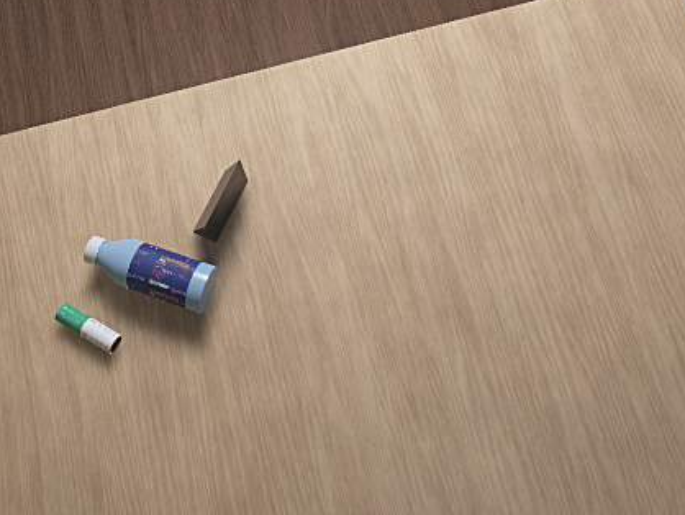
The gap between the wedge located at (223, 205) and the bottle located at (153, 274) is 28 mm.
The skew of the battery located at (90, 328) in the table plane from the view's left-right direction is 28°.
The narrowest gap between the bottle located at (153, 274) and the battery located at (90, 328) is 44 mm.
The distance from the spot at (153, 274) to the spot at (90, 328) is 91 mm.
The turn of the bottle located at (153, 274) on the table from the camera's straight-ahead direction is 77°.
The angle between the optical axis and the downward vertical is 12°.
